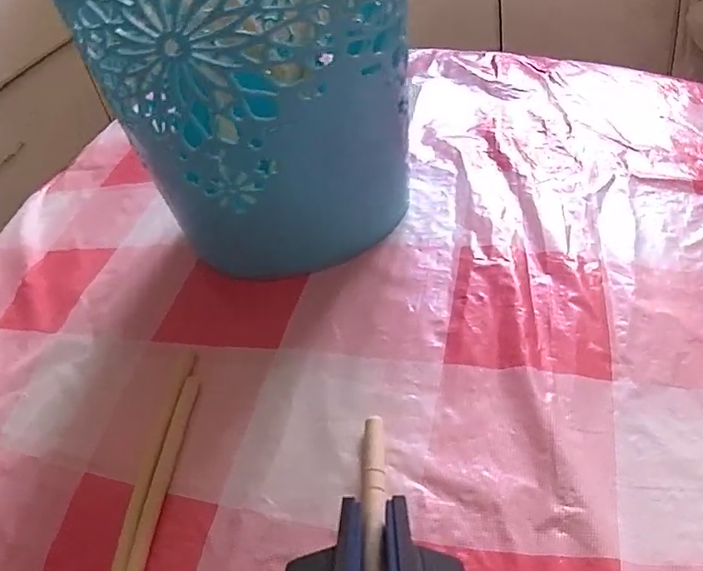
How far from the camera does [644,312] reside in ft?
0.513

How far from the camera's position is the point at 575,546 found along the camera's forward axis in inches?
4.16

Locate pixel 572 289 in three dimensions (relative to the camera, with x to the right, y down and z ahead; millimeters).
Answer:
(77, -1, 169)

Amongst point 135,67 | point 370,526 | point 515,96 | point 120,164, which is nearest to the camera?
point 370,526

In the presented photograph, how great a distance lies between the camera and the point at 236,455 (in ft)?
0.470

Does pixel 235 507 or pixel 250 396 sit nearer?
pixel 235 507

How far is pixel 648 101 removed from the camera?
0.270 metres

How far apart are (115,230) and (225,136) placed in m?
0.132

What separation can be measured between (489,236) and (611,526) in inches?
4.65

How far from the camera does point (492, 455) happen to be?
0.130m

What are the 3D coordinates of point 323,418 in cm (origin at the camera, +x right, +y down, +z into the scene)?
(-0.9, 3.9, 14.8)

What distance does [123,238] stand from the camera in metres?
0.243

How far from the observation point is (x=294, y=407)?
5.99 inches

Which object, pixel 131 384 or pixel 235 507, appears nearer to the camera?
pixel 235 507

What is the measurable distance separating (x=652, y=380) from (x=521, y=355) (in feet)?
0.142

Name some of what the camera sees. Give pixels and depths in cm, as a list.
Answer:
- red-and-white checked plastic tablecloth (667, 416): 12.7 cm

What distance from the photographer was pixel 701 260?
0.170m

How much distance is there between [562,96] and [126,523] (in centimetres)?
30.8
